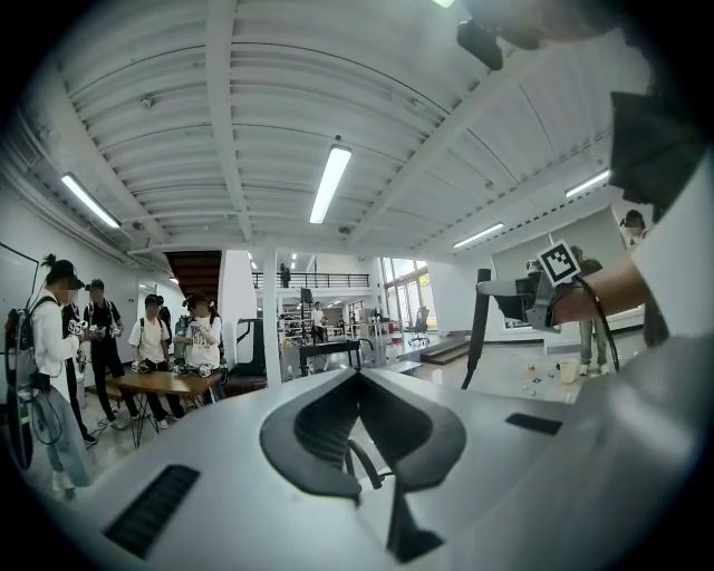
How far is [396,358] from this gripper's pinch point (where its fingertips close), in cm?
330.8

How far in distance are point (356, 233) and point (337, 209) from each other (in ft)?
2.29

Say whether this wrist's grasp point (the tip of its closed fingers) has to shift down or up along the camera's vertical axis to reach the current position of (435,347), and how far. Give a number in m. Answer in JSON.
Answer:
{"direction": "down", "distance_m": 1.625}

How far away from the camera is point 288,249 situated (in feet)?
10.13

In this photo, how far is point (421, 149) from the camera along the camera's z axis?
4.735 ft

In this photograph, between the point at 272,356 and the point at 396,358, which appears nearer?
the point at 272,356

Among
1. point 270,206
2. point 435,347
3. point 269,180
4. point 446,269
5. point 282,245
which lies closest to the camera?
point 269,180

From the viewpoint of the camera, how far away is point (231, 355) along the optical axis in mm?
2581

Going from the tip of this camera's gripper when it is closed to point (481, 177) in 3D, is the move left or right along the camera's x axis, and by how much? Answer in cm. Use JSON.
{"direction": "right", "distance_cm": 175.3}

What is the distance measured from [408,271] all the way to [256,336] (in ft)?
15.49

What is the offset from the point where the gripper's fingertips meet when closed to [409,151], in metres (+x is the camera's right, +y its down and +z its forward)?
(0.575, -1.518, 1.404)

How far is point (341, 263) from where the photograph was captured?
5.51 metres

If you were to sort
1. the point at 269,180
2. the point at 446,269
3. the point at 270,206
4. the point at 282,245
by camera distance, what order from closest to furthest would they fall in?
the point at 269,180 < the point at 270,206 < the point at 282,245 < the point at 446,269

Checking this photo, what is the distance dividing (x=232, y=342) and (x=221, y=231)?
2.09 meters

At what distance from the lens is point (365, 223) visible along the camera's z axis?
2.69m

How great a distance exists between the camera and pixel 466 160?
5.136ft

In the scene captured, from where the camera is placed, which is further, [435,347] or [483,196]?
[435,347]

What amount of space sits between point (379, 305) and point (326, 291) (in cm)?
175.5

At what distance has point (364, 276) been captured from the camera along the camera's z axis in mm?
5803

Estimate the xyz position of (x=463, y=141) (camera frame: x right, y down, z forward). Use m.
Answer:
(1.158, -1.563, 1.312)

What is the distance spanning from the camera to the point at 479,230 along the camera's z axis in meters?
3.34

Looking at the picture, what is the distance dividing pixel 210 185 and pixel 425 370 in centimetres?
473.1

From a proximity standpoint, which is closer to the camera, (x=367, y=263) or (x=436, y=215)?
(x=436, y=215)

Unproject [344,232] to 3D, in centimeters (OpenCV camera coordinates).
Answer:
(-18.9, -80.4, 251.0)

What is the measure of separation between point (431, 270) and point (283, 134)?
229.38 inches

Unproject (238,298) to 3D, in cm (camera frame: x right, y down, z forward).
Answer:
(-257.2, 29.0, 323.5)

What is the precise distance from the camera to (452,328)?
5.21 meters
